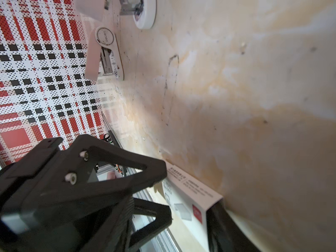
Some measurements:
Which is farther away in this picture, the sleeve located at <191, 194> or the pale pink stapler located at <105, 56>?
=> pale pink stapler
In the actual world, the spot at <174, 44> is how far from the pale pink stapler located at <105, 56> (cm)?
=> 14.5
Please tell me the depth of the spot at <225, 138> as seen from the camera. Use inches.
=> 2.9
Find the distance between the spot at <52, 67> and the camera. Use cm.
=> 56.9
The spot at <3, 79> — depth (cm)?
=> 51.0
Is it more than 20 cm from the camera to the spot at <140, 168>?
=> no
